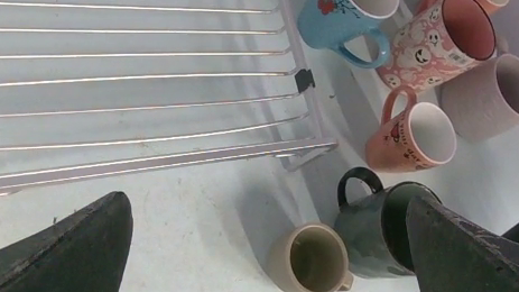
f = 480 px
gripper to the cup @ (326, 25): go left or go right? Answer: Going by the photo, right.
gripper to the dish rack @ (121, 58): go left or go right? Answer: Going by the photo, left.
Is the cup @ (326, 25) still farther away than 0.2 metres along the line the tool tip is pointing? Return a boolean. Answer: true
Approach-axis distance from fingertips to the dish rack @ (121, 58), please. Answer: About 280 millimetres, forward only.
